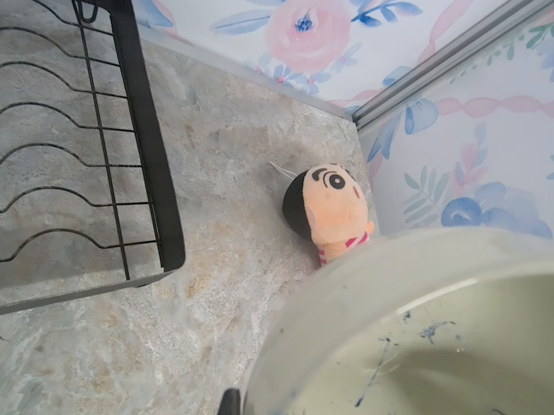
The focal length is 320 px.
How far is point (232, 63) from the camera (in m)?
0.484
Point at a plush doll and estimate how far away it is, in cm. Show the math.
Pixel: (324, 205)
Edge pixels: (293, 229), (361, 191)
Apparent size = √((361 − 293)² + (229 − 191)²) = 78 px
Real size ≈ 9.6 cm
Depth = focal length × real size ÷ apparent size = 320 × 9.6 ÷ 78 = 39.4 cm
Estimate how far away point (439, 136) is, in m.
0.566
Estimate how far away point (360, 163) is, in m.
0.599
